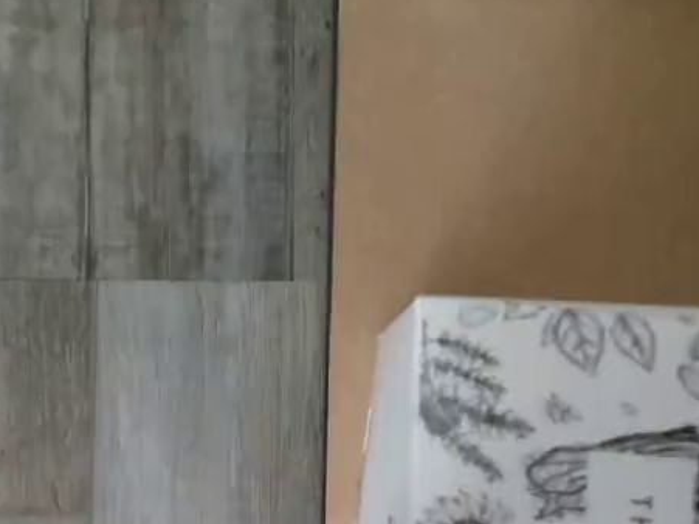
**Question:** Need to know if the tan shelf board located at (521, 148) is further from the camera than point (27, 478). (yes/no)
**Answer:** no

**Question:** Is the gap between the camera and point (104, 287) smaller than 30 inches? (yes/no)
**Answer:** yes

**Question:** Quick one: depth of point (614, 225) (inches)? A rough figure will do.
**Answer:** around 13 inches

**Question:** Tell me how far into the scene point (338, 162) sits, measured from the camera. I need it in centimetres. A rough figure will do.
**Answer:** around 33 centimetres

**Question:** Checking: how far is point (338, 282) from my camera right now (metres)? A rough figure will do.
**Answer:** around 0.32 metres

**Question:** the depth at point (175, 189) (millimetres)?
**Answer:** around 396 millimetres

